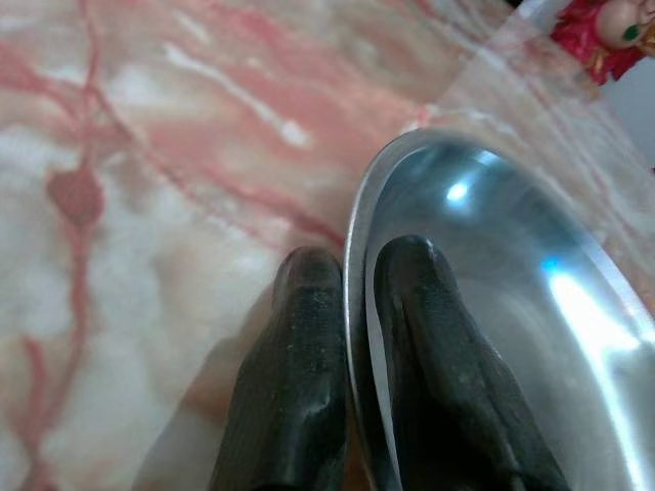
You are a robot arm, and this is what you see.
| far object the spot at (215,41) vs the spot at (305,339) | The spot at (215,41). |
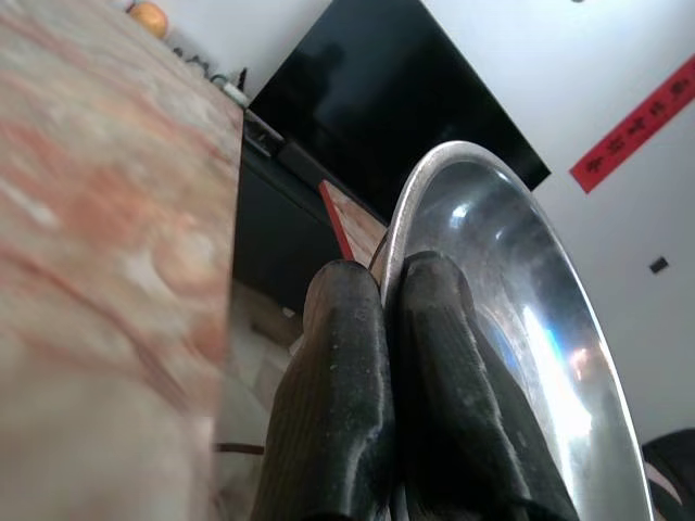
| far object the spot at (65,83) vs the spot at (81,406) | The spot at (65,83). |
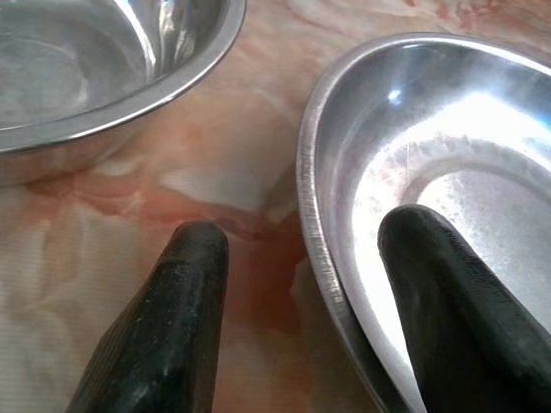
| far object the spot at (316,21) vs the spot at (260,282) | The spot at (316,21). |
